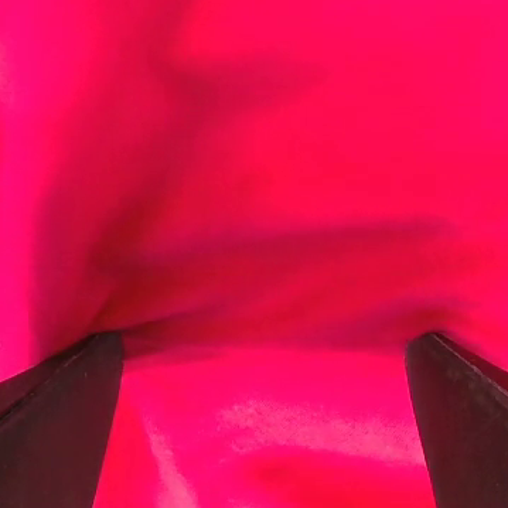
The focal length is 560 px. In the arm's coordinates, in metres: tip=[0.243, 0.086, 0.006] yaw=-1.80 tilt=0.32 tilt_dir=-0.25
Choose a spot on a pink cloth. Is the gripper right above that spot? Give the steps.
Pink cloth: pixel (272, 152)
Going straight down, the gripper lands at: (260, 340)
Offset right in the image ≈ 0.002 m
Offset up in the image ≈ 0.054 m
Image right, in the arm's axes = (cos(yaw), sin(yaw)) = (cos(-1.80), sin(-1.80)) = (-0.227, -0.974)
Image up, in the arm's axes = (-sin(yaw), cos(yaw)) = (0.974, -0.227)
Move = offset right × image right + offset up × image up = 0.002 × (-0.227, -0.974) + 0.054 × (0.974, -0.227) = (0.052, -0.014) m
Goal = tip + move = (0.243, 0.086) + (0.052, -0.014) = (0.295, 0.072) m
Distance to move = √(0.052² + (-0.014)²) = 0.054 m
Lined up (within 0.02 m)? 0.054 ≥ 0.02, so no
